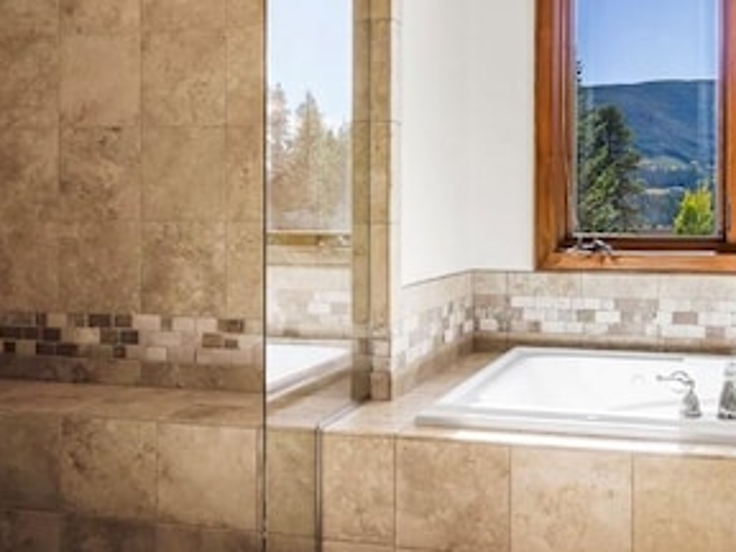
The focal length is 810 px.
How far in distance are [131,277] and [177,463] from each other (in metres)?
0.73

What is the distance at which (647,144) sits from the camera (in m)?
3.03

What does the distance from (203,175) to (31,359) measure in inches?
33.8

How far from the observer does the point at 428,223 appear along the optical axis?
2827 mm

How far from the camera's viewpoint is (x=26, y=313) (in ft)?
9.92

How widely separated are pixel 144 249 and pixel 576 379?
1.55m

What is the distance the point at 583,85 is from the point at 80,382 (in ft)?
6.94

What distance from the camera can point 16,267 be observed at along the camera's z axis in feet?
9.94

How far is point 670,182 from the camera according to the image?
3.01m

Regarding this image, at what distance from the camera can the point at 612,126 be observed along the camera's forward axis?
3.09 metres

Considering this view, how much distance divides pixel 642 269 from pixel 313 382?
136cm

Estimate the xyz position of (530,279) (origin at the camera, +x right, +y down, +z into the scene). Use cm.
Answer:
(64, 1, 314)

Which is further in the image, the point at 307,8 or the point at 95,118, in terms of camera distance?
the point at 95,118

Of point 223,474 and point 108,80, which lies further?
point 108,80

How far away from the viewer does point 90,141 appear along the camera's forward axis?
9.66ft

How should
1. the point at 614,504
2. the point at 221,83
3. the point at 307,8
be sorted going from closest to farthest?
the point at 614,504 < the point at 307,8 < the point at 221,83

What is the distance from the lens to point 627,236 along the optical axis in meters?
3.08

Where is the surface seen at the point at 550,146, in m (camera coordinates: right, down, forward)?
(0.72, -0.51, 3.10)

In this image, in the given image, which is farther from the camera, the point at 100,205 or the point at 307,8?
the point at 100,205

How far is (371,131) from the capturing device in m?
2.51

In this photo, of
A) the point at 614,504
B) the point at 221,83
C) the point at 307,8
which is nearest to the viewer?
the point at 614,504

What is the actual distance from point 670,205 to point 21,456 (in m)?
2.32

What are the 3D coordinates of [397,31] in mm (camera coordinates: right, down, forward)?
(97, -761, 2502)
